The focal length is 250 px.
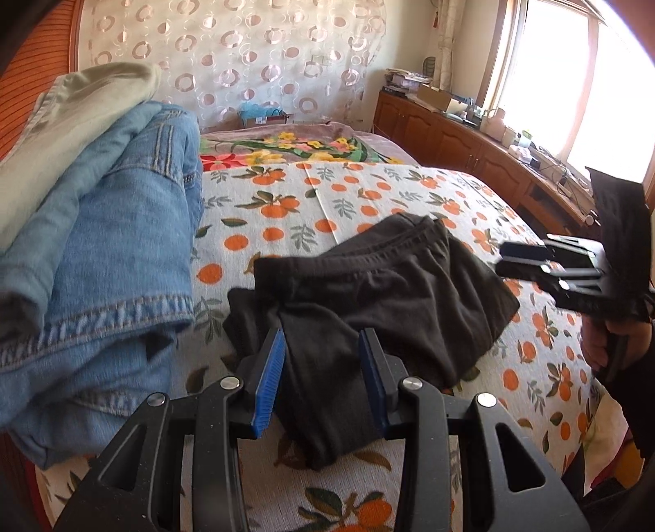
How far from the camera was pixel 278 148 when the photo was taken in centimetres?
94.7

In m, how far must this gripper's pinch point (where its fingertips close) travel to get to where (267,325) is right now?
0.031

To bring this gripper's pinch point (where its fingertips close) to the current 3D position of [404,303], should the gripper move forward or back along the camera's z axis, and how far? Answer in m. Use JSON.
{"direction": "forward", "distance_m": 0.026}

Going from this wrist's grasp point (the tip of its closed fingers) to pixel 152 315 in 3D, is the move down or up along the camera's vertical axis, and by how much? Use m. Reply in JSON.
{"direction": "up", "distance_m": 0.020}

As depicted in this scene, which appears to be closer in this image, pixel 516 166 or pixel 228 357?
pixel 228 357

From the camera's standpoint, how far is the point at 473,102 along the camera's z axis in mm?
1292

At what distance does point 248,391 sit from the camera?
71 mm

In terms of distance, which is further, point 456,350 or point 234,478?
point 456,350

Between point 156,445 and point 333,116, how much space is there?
7.102 feet

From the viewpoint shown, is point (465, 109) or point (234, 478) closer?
point (234, 478)

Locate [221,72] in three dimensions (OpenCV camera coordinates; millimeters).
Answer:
(-689, -1397, 1220)

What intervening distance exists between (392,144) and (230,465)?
1.504m

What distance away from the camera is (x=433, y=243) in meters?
0.198

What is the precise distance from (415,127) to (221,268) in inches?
73.43

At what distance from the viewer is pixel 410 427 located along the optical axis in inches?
2.40

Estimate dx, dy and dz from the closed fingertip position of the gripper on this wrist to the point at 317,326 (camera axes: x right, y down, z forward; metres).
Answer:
(-0.002, -0.007, 0.008)

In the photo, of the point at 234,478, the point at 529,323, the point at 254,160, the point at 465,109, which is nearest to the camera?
the point at 234,478

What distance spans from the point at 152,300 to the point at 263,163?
34.92 inches

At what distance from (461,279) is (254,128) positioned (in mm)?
1275

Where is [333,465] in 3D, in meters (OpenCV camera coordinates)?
(0.006, 0.104, 0.110)

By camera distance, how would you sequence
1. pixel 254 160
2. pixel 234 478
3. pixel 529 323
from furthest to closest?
pixel 254 160, pixel 529 323, pixel 234 478

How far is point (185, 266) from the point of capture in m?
0.111

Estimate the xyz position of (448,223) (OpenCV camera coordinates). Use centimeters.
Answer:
(15.7, -6.6, 28.3)

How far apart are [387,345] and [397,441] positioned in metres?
0.061

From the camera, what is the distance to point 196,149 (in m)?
0.174

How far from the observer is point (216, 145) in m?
0.927

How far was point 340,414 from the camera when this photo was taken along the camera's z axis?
11.2 cm
